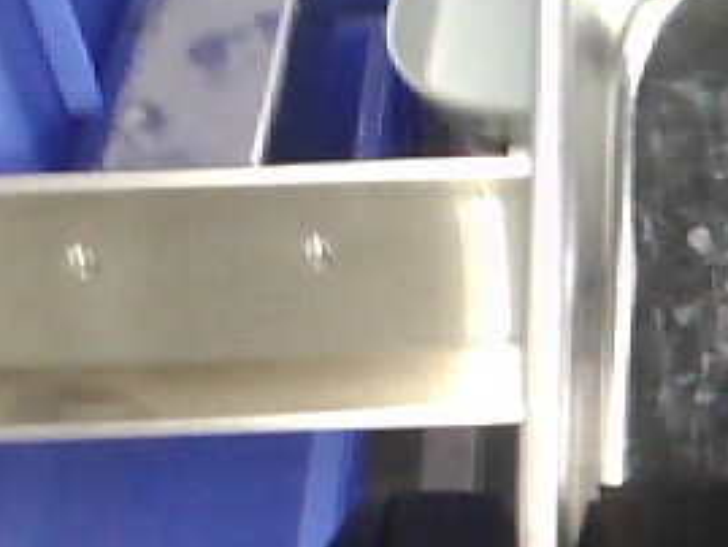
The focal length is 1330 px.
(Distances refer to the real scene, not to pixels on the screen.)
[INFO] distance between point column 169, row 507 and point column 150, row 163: 55.3 centimeters.
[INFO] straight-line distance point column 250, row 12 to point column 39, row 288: 10.1 centimeters.
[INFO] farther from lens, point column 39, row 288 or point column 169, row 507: Point column 169, row 507.
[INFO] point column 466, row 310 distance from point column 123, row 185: 9.3 centimeters.
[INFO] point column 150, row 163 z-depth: 35.5 centimeters.
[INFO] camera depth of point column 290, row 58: 38.6 centimeters.
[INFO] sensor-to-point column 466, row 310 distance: 35.6 centimeters.
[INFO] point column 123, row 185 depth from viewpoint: 33.4 centimeters.
